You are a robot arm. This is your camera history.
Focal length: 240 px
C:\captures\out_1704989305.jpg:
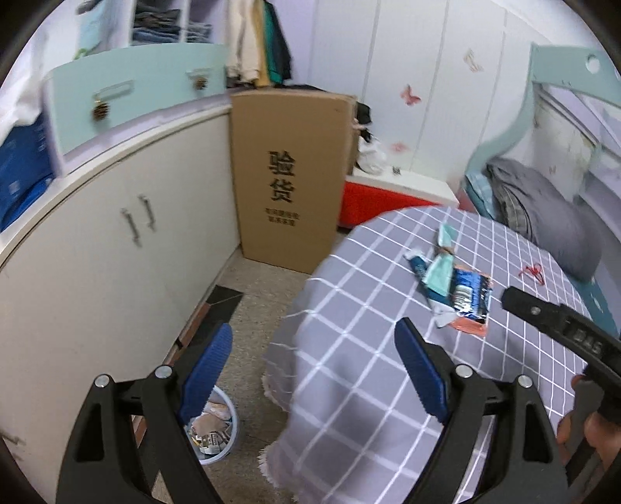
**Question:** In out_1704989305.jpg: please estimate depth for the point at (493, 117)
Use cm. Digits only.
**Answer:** 97.0

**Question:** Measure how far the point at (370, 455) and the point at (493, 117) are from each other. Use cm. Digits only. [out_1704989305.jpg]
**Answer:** 173.4

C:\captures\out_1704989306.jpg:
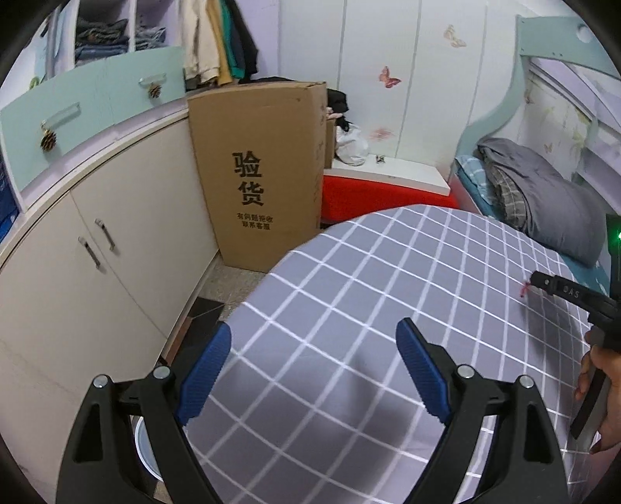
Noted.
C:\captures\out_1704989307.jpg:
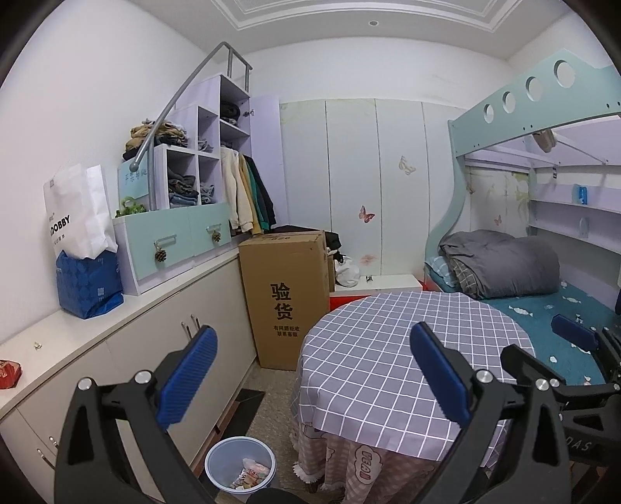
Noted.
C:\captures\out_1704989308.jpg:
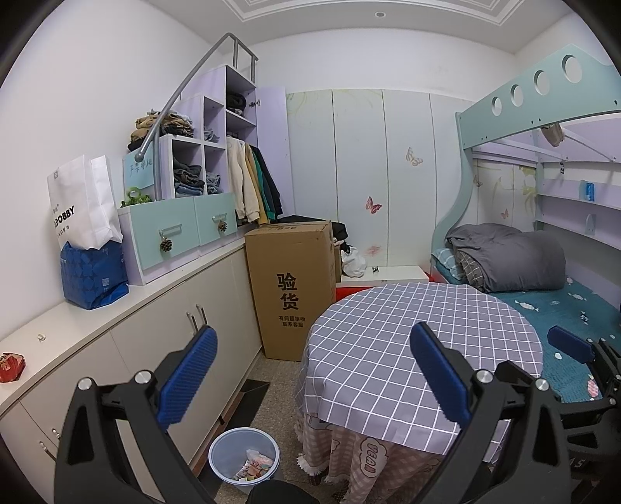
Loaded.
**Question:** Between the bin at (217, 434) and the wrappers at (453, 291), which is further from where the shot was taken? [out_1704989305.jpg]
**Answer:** bin

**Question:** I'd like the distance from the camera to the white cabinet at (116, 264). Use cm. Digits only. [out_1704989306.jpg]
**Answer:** 51.4

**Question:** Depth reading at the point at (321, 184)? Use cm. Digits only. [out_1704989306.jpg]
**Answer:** 104.1

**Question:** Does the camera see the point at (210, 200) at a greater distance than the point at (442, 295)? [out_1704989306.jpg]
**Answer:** Yep.

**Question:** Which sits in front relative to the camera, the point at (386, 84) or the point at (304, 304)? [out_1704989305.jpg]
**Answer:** point at (304, 304)

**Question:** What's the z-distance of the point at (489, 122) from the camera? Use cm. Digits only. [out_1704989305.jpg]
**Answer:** 100.6

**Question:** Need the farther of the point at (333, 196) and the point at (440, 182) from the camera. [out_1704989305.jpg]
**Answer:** point at (440, 182)

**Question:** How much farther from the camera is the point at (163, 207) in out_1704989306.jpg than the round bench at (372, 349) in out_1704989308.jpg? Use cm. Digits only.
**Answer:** 23.3

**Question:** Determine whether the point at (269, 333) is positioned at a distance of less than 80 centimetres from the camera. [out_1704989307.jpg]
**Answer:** Nope.

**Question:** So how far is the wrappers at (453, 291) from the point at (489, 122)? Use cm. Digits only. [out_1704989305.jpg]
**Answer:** 154.0

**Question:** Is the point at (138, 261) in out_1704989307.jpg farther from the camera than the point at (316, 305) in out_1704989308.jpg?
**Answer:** Nope.

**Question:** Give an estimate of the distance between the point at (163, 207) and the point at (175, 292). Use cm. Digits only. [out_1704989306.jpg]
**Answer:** 34.4

